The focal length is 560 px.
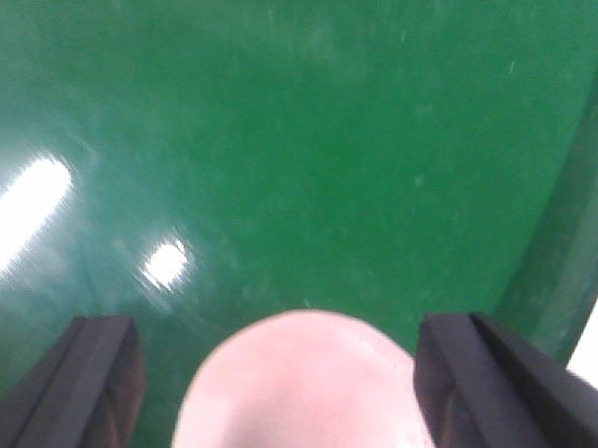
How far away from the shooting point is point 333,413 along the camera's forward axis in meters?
0.234

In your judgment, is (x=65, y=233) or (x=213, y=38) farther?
(x=213, y=38)

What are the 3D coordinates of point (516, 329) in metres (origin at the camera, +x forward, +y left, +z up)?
(0.284, -0.107, -0.052)

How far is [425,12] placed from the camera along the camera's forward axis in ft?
1.140

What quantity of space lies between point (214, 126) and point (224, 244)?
0.069 metres

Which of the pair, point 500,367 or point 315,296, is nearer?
point 500,367

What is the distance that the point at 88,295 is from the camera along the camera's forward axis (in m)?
0.283

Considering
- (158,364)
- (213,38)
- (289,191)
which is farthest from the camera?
(213,38)

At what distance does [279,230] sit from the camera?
0.311 m

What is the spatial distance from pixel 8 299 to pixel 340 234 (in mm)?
177

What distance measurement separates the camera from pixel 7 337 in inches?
10.74

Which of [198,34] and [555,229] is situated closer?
[555,229]

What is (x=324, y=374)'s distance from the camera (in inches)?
9.17

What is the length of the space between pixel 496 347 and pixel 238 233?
0.220 meters

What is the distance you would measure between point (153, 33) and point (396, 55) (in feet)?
0.507

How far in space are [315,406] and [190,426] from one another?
5.1 centimetres

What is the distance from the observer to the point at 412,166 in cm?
32.5

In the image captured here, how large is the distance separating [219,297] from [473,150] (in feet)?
0.562

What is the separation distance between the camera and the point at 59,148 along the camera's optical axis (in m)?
0.319

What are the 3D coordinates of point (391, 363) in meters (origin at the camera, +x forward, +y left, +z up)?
(0.231, -0.037, -0.057)

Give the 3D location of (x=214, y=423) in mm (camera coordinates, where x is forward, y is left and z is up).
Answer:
(228, 34, -81)

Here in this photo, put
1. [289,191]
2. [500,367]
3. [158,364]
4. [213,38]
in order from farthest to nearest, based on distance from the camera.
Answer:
[213,38]
[289,191]
[158,364]
[500,367]

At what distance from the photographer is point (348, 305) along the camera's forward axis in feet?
0.978
